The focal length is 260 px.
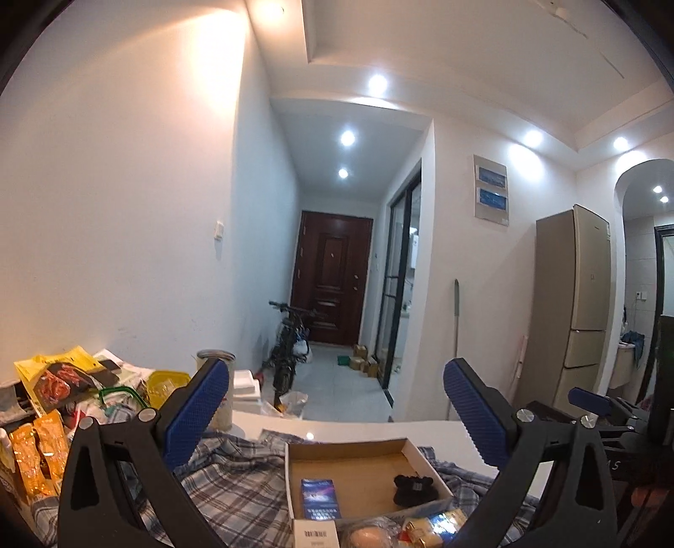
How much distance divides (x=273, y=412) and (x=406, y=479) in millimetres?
1527

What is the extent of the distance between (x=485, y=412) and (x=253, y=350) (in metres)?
2.521

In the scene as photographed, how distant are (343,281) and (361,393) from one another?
7.128ft

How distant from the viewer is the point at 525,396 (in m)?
1.457

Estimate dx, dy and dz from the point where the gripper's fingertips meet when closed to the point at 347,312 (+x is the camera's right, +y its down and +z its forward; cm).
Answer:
(18.3, 44.2, 421.0)

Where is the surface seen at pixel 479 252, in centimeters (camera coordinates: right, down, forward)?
(98.9, -22.1, 159.2)

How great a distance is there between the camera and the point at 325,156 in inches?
108.10

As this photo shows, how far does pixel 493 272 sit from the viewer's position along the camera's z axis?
159.4cm

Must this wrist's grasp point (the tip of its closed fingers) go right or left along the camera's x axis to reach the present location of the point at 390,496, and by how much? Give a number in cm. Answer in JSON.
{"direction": "right", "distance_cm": 8.9}

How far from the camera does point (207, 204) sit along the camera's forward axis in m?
1.128

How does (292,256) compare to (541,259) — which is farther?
(292,256)

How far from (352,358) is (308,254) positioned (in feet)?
6.204

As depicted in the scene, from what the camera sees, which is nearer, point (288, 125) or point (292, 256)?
point (288, 125)

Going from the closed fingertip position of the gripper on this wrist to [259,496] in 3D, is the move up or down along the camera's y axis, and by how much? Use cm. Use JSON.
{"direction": "down", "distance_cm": 29.3}

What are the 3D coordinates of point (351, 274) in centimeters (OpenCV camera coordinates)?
(25.3, -17.4, 434.4)

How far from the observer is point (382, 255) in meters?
3.593

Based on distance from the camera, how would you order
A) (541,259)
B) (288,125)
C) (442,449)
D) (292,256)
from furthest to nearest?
(292,256) → (288,125) → (541,259) → (442,449)

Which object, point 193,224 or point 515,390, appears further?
point 515,390

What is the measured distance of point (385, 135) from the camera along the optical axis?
2.071m

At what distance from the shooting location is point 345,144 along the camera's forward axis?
7.827 feet

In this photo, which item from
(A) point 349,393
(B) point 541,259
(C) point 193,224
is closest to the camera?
(C) point 193,224

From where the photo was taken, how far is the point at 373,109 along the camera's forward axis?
164.0 cm

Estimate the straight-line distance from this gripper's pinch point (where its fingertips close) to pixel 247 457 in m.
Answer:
0.390

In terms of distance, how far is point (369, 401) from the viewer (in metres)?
2.323

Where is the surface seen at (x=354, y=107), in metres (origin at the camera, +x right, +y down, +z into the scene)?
(0.132, -1.355, 1.649)

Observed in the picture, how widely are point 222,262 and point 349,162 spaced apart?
206.1 centimetres

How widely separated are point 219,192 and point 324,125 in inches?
53.70
